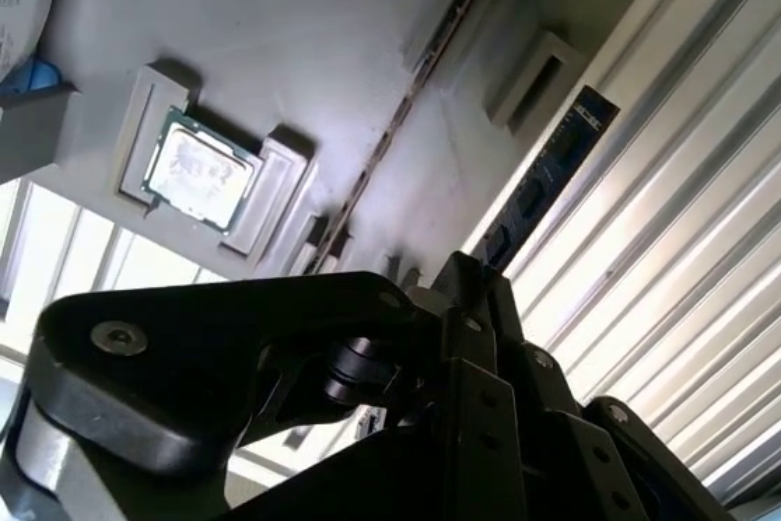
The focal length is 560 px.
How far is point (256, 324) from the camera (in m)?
0.087
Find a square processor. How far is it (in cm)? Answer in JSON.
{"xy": [200, 172], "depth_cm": 21.1}
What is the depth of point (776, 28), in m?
0.203
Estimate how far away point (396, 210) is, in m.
0.232
